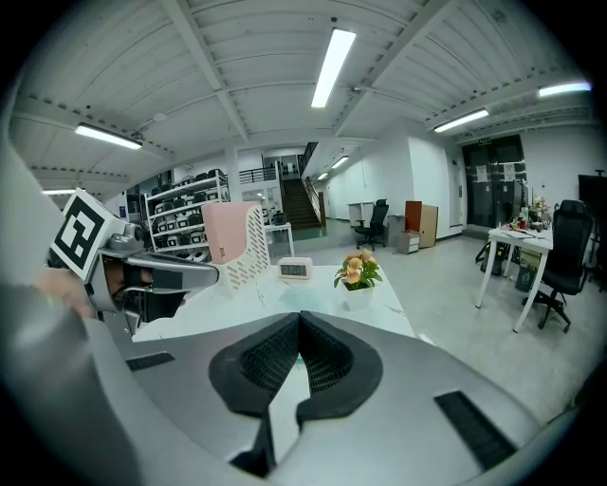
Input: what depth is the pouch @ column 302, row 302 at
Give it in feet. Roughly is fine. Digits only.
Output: 1
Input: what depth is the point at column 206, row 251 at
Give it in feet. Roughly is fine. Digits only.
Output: 9
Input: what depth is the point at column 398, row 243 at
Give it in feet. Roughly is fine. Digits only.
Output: 8
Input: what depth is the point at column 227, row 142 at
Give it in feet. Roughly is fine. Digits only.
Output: 9
